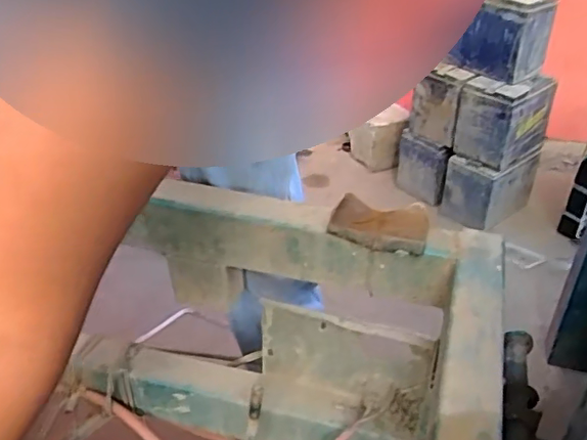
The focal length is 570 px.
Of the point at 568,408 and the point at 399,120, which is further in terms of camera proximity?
the point at 399,120

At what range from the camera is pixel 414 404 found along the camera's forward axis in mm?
515

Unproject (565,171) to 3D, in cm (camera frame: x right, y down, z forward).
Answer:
(100.2, -18.1, 203.4)

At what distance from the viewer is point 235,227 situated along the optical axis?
1.697 feet

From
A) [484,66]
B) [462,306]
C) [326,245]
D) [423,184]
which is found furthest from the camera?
[423,184]

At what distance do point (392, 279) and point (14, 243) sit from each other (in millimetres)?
343

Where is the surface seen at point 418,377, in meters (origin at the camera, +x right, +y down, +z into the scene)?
(0.114, 0.142, 0.504)

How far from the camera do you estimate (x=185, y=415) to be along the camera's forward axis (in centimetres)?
57.8

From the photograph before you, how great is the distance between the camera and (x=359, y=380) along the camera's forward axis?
1.733 ft

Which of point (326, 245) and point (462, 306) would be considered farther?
point (326, 245)

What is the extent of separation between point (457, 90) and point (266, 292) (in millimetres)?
1002

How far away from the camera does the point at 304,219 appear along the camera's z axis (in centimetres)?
50.1

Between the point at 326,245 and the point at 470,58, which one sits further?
the point at 470,58

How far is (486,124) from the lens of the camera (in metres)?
1.463

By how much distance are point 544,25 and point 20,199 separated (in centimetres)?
152.4

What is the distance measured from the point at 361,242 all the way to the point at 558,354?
321 millimetres

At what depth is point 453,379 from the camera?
351 millimetres

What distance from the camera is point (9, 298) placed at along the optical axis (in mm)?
212

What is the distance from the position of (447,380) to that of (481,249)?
15.8 centimetres

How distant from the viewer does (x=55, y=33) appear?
7.24 inches

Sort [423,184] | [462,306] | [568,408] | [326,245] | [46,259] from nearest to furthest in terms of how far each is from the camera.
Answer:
[46,259] < [462,306] < [326,245] < [568,408] < [423,184]

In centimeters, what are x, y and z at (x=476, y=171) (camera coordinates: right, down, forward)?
(47.9, -12.8, 146.6)

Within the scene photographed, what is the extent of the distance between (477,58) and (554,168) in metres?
0.788
